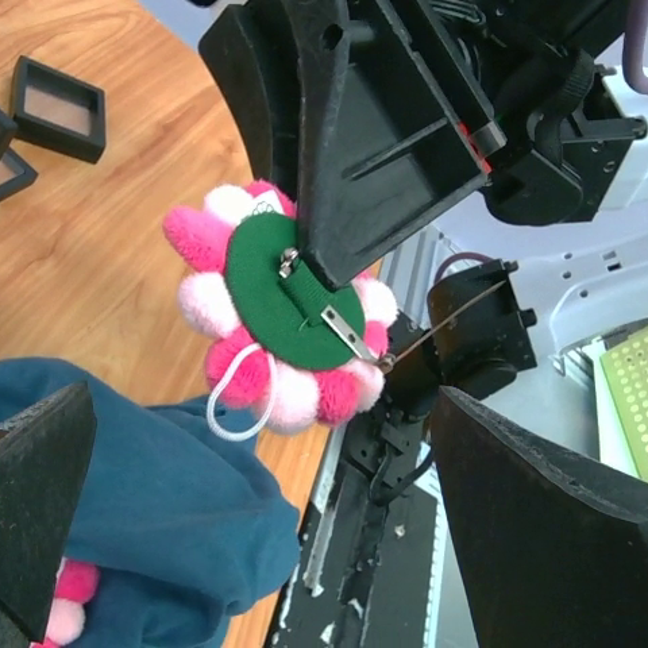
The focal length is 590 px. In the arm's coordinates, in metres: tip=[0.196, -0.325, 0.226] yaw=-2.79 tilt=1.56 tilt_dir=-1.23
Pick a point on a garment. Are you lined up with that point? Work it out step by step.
Garment: at (184, 527)
Going straight down, the gripper lands at: (263, 397)
Offset right in the image ≈ 0.017 m (measured in the arm's xy plane; from this camera angle, the point appears left of the landing spot)
Offset up in the image ≈ -0.007 m
Image right, in the arm's axes = (cos(yaw), sin(yaw)) = (cos(-2.79), sin(-2.79)) = (-0.939, -0.344)
Image up, in the arm's axes = (-sin(yaw), cos(yaw)) = (0.344, -0.939)
Move = offset right · image right + offset up · image up = 0.017 · (-0.939, -0.344) + (-0.007) · (0.344, -0.939) = (-0.018, 0.001) m
Target = tip + move = (0.196, -0.325) + (-0.018, 0.001) = (0.178, -0.324) m
Length of the move = √((-0.018)² + 0.001²) = 0.018 m
Lined up (within 0.02 m)? 0.018 < 0.02, so yes
